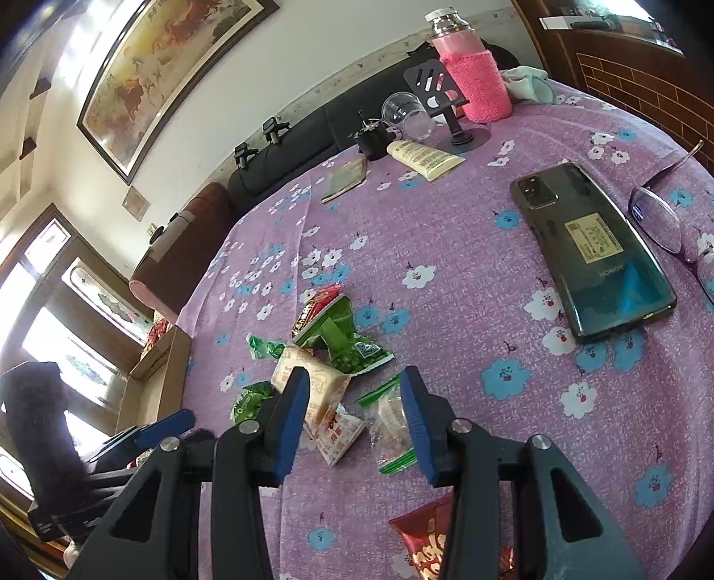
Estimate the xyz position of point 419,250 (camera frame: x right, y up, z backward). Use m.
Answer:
(0.053, 0.043, -0.225)

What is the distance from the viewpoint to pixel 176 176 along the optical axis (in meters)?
1.671

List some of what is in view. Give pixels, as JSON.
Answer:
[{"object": "framed painting", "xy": [164, 67]}]

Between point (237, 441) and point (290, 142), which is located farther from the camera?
point (290, 142)

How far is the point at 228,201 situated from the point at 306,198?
149.1 centimetres

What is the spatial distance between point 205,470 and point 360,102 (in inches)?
58.97

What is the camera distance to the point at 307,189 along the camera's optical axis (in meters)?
0.533

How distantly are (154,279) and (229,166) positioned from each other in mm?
983

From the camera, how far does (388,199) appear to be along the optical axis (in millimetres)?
309

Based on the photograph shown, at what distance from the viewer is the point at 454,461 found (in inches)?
2.56

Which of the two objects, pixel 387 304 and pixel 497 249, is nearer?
pixel 497 249

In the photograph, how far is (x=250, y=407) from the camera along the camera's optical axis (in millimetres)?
188

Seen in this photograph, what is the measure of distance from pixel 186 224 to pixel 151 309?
85.16 inches

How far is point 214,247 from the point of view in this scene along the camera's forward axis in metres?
1.543

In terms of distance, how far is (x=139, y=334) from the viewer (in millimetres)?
2541

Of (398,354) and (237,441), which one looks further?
(398,354)

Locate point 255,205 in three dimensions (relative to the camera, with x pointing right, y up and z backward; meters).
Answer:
(-0.622, 0.602, -1.550)

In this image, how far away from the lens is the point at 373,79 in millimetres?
1070
